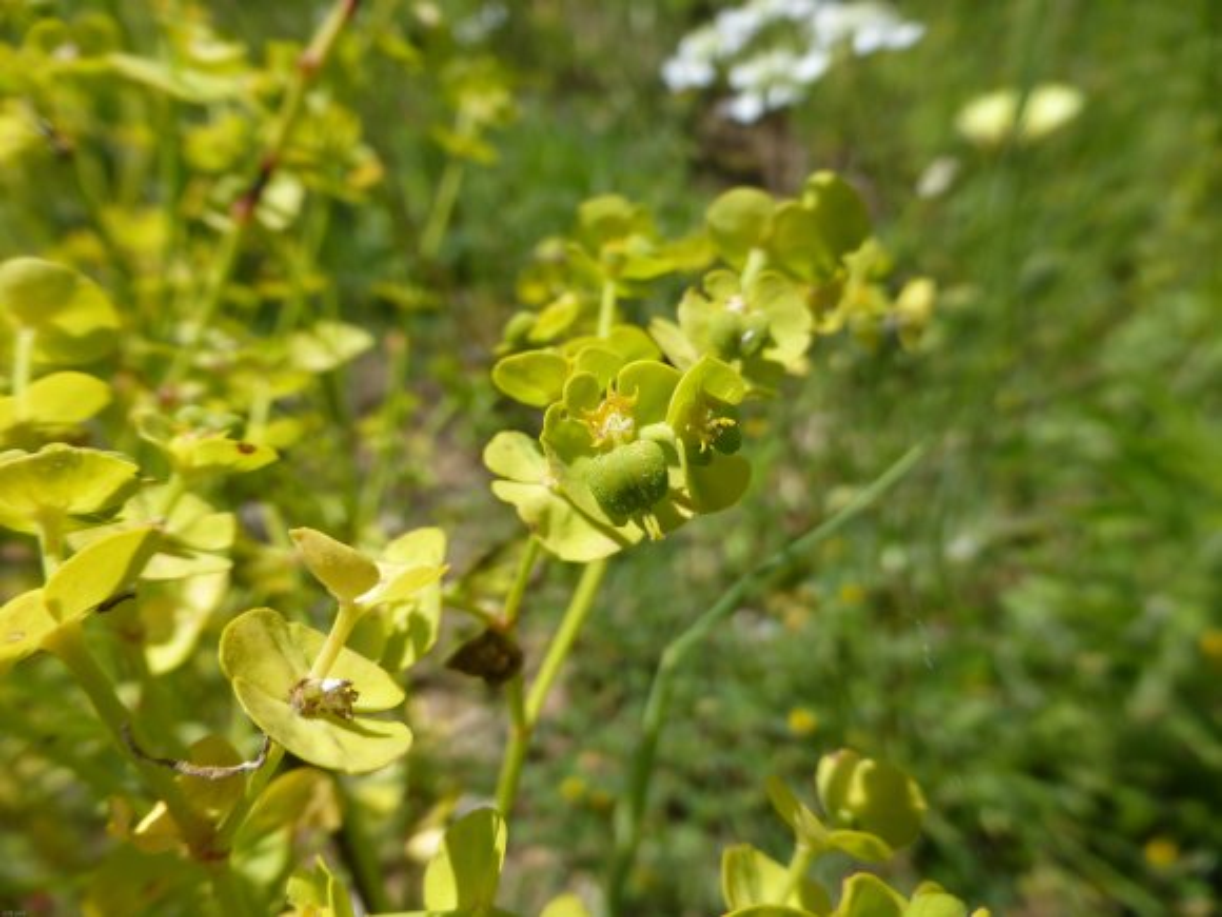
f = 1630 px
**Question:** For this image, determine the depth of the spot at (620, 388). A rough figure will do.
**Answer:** 10cm

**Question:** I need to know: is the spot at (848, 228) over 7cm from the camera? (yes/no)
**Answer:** yes

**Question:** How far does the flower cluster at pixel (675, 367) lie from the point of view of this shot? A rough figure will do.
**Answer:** 11cm

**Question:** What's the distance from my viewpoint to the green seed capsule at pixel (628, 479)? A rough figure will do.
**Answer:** 9cm

